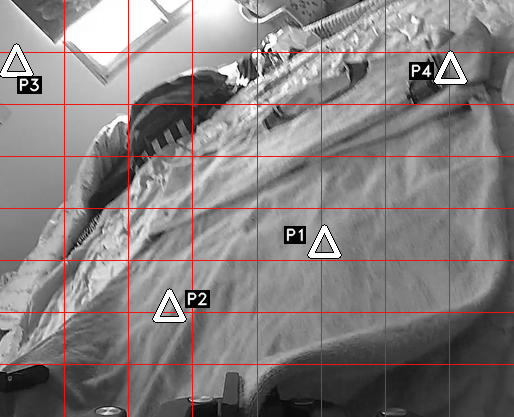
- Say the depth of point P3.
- 204 centimeters
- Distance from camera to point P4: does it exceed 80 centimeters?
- No
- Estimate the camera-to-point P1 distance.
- 30 centimeters
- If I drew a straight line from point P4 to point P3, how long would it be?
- 239 centimeters
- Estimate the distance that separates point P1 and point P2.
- 18 centimeters
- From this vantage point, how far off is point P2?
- 39 centimeters
